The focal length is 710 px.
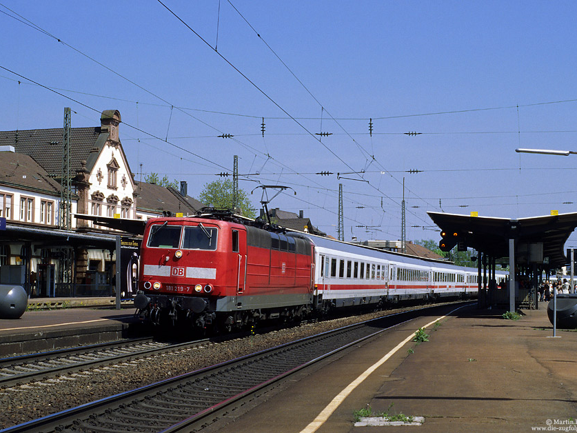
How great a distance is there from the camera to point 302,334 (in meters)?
23.9

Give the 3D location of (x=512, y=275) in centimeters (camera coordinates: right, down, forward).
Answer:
(898, 236, 2846)

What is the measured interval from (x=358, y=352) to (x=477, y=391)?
7.45 metres

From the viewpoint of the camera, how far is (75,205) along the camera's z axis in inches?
2356

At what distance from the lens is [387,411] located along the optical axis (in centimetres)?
891

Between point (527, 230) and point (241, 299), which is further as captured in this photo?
point (527, 230)

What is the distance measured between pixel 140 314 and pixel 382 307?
26.8 meters

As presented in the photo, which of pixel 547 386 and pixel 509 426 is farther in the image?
pixel 547 386

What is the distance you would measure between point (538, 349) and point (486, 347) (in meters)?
1.26

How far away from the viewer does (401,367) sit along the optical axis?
13684 mm

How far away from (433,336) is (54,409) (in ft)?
43.2

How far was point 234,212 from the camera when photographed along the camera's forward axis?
2240cm

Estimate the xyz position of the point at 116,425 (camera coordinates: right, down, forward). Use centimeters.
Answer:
(-224, 272, 915)

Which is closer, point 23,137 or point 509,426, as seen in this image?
point 509,426

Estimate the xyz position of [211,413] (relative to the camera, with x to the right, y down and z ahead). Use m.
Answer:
(-1.06, 2.70, 9.68)

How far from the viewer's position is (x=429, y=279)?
56516 mm

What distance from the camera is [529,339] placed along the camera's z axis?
19316mm

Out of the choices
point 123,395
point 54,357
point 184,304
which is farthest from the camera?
point 184,304

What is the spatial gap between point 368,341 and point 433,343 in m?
2.94

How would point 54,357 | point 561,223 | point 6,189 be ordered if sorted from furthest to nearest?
point 6,189 → point 561,223 → point 54,357

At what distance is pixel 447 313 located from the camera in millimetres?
36916

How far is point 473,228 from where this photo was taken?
32.3 meters

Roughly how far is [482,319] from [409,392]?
19817mm
